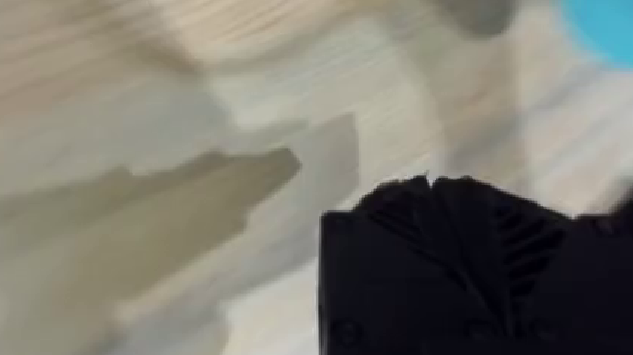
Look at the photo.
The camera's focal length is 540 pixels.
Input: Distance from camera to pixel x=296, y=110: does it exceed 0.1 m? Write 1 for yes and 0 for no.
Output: 1
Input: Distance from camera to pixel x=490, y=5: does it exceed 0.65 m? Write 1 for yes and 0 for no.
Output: 0
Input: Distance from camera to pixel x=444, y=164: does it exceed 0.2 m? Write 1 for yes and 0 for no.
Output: 1
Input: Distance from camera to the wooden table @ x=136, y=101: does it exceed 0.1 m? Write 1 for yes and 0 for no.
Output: 1
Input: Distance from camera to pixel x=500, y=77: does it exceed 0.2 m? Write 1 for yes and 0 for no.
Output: 1
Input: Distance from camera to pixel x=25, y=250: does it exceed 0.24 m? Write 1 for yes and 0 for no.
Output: 0
